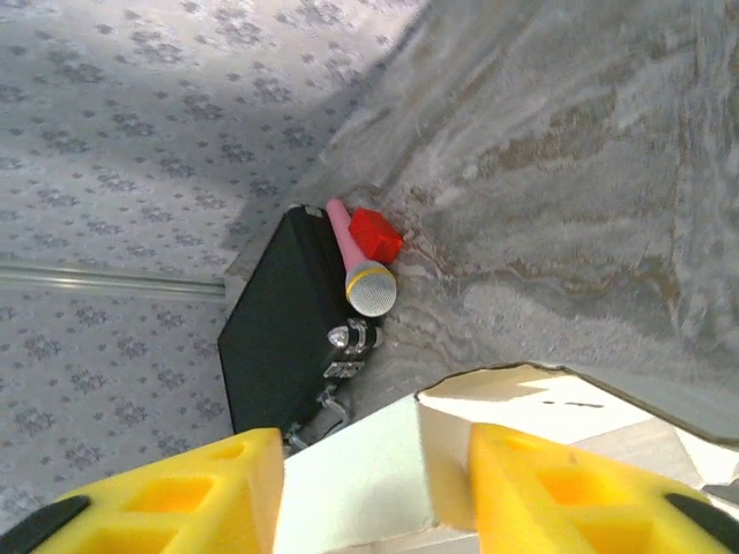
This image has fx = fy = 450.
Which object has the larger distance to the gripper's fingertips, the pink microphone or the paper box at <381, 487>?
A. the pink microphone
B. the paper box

A.

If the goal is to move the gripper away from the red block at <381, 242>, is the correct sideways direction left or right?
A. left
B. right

A.

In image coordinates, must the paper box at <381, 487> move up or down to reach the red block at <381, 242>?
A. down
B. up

B.

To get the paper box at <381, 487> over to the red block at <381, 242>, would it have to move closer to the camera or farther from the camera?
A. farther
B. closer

A.

